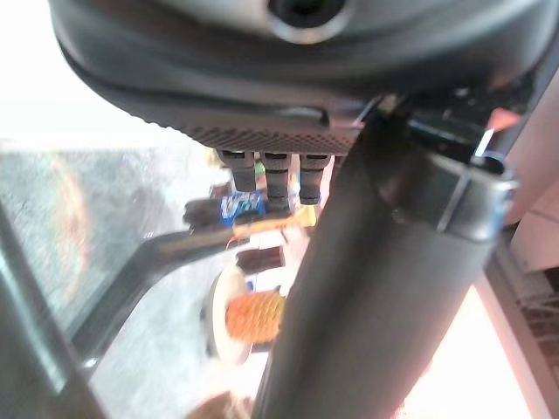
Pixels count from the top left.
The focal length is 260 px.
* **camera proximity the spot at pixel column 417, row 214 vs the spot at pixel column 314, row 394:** the spot at pixel column 417, row 214
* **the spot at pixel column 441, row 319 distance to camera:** 0.063 m
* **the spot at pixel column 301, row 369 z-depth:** 0.075 m
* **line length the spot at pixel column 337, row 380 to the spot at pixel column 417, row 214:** 0.049 m
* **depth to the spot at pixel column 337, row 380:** 0.071 m
